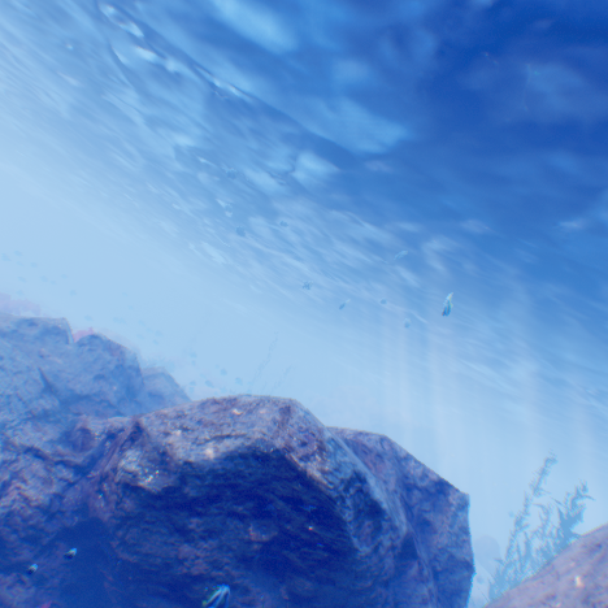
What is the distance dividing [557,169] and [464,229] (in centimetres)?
434

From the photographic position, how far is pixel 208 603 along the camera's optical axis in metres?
6.11

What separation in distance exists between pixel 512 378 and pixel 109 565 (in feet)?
86.0

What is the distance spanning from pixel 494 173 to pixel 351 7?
5.48m

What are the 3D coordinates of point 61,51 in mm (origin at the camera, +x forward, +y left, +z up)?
(15675, 10018, 10454)

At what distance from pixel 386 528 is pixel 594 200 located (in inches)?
346

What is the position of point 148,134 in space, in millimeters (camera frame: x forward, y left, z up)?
(19370, 7674, 8406)

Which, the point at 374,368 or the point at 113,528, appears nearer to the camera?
the point at 113,528

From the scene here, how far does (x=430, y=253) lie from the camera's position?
1676 cm

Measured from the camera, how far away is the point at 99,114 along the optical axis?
20146 millimetres

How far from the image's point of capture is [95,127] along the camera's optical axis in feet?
73.1

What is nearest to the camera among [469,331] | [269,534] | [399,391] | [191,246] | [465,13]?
[269,534]

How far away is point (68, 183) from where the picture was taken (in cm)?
4317

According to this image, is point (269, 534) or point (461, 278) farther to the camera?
point (461, 278)

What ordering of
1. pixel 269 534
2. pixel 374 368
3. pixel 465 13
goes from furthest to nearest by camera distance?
pixel 374 368 > pixel 465 13 > pixel 269 534

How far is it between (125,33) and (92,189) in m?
30.5

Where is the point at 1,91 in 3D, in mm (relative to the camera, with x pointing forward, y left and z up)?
(24539, 19492, 13717)

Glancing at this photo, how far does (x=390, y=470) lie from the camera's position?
26.3 feet

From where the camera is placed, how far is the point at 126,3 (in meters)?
11.1

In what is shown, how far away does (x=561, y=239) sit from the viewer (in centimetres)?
1199

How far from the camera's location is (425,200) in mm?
13377

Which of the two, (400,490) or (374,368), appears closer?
(400,490)

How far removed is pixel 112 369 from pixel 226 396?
5894 millimetres
